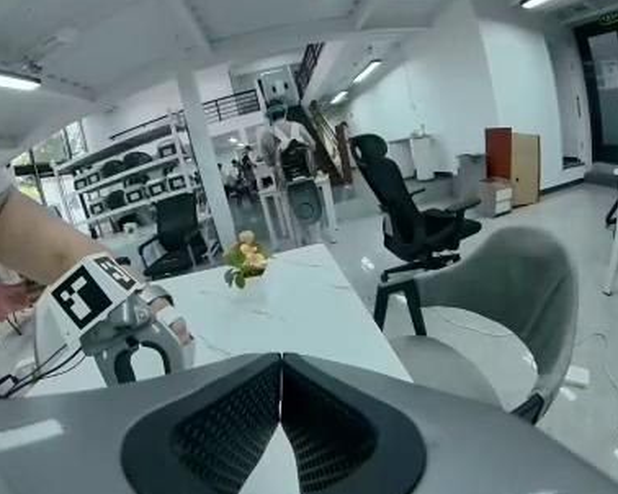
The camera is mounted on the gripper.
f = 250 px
**Question:** Is a grey chair visible?
**Answer:** Yes

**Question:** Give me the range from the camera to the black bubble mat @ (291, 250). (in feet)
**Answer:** Can't see any black bubble mat

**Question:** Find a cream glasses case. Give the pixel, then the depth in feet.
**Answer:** No cream glasses case visible

